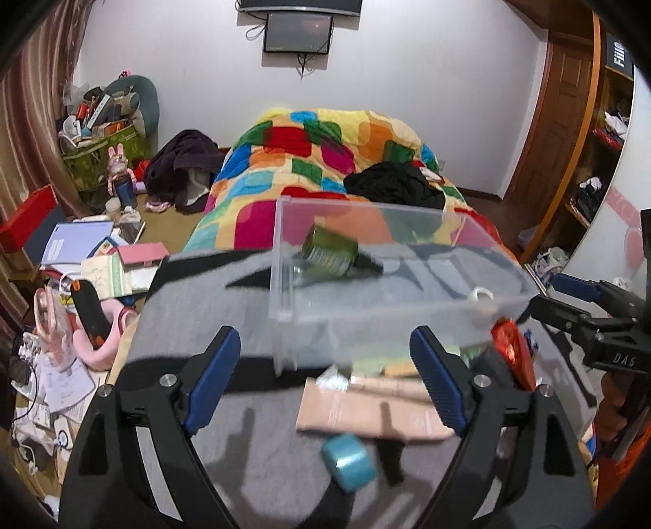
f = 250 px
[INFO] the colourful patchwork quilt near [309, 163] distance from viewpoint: 727 millimetres.
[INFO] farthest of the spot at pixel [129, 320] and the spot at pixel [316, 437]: The spot at pixel [129, 320].
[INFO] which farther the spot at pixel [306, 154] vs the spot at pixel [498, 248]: The spot at pixel [306, 154].
